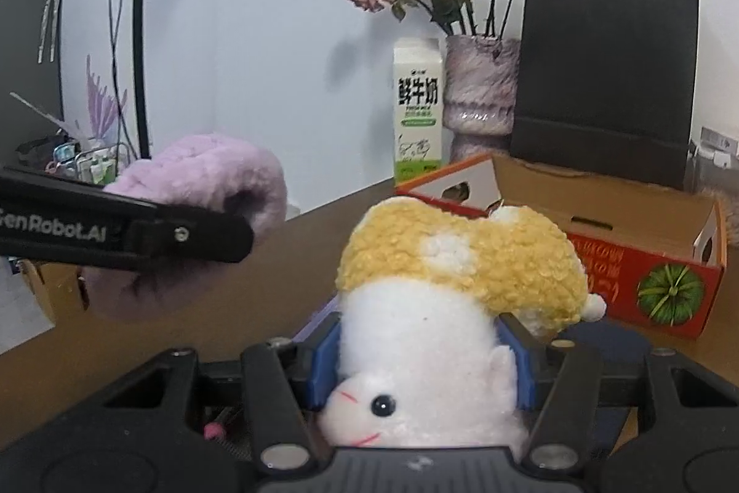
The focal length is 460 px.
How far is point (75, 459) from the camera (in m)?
0.043
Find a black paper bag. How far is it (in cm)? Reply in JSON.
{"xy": [606, 58], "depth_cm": 54.2}
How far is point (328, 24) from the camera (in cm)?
88.5
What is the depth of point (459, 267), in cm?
13.8
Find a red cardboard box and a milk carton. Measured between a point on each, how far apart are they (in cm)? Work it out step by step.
Red cardboard box: pixel (634, 219), depth ~ 53.9 cm
Milk carton: pixel (418, 66), depth ~ 63.4 cm
Gap across the image ~ 35.1 cm
Depth gap = 63.4 - 53.9 = 9.5 cm
Straight-line distance = sqrt(gap across the image**2 + depth gap**2) = sqrt(35.1**2 + 9.5**2) = 36.4 cm
